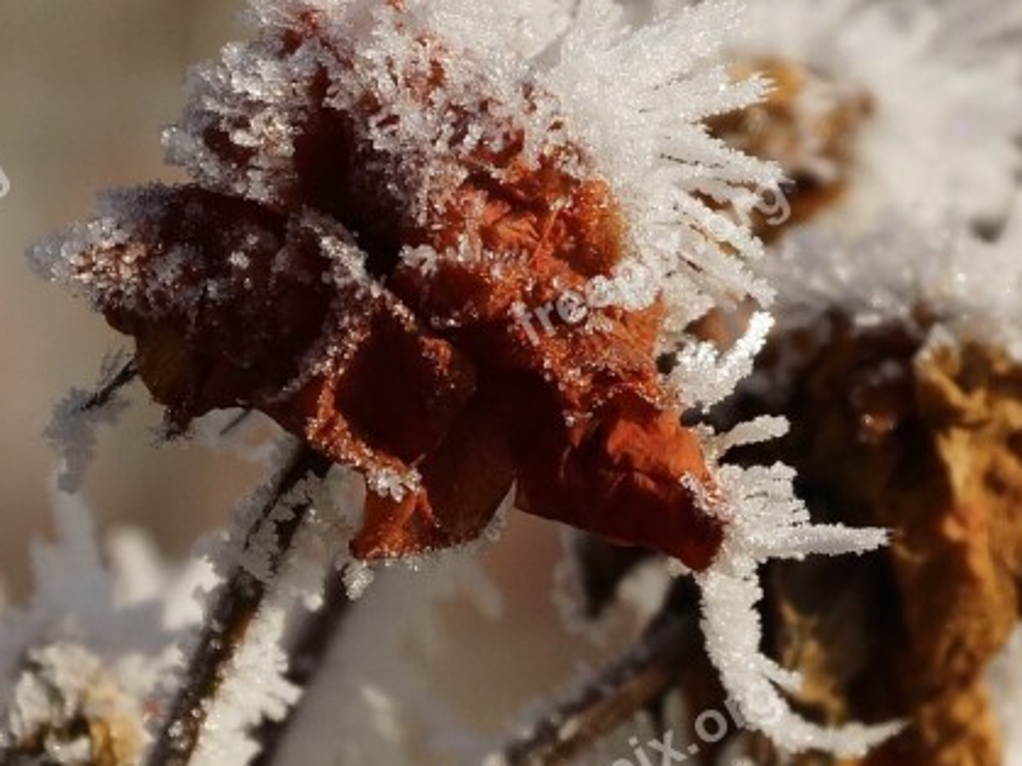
Compared with the frosted flower head at (442, 232), pixel (1013, 508) is farther from the lens by 1.5 in.
The distance from the camera to pixel (857, 474) is 7.1 in.
The estimated depth of pixel (274, 162) from the camera is 5.7 in.
From the viewpoint of this photo, pixel (371, 393) is 5.7 in away.
The straight-line distance between pixel (857, 474) and the frosted flower head at (442, 232) is 1.7 in.
